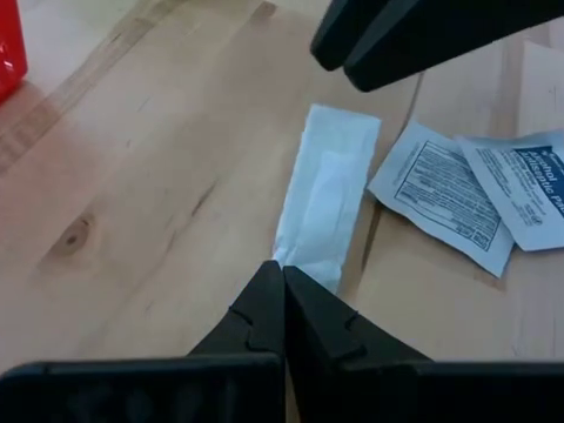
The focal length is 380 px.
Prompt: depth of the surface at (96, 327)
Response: 9.8 centimeters

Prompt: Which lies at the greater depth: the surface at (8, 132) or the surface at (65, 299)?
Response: the surface at (8, 132)

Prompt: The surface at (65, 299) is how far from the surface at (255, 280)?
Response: 5.4 centimeters

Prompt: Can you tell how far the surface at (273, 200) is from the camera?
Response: 12.9 centimeters

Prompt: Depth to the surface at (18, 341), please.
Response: 9.2 centimeters

